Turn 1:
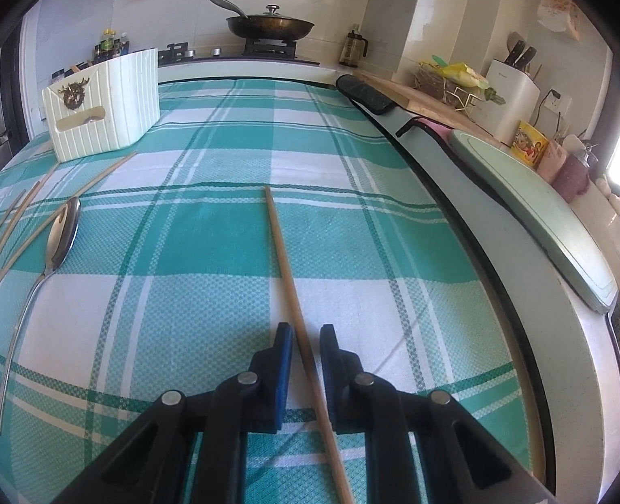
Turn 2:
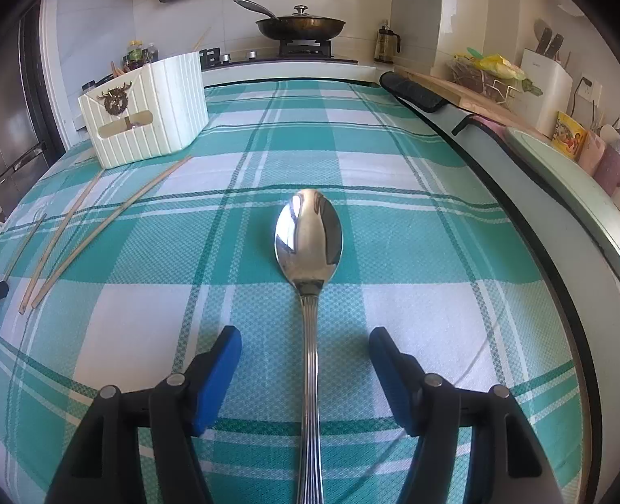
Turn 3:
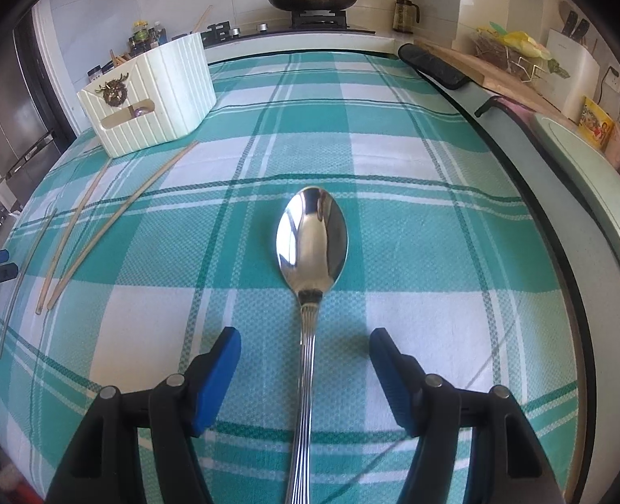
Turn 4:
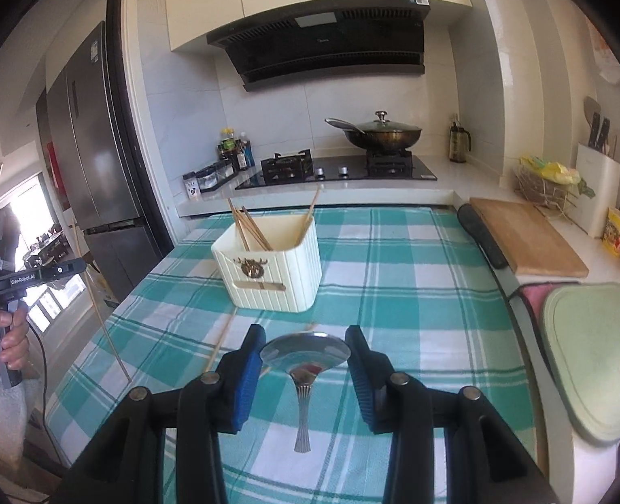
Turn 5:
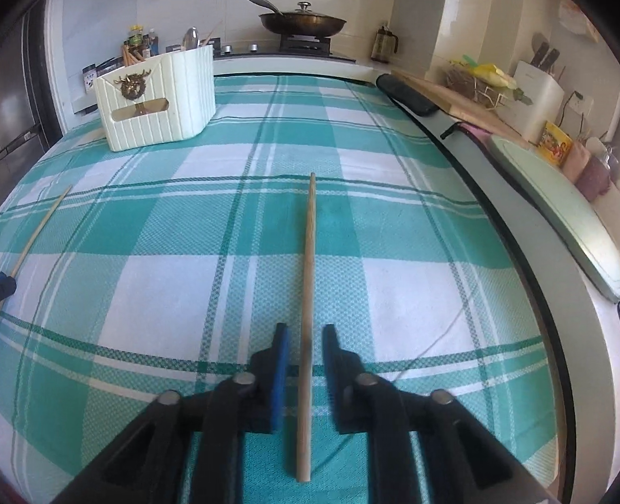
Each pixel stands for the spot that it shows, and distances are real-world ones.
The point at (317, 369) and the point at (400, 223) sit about 0.142 m from each other.
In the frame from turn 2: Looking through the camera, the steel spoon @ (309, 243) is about 0.147 m away.
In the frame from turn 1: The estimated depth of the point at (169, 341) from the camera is 0.108 m.
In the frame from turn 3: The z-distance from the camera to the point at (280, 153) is 0.214 m.
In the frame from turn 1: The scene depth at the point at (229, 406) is 0.060 m.
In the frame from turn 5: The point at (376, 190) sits 0.236 m from the camera.
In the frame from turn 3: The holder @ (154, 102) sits 0.204 m from the camera.
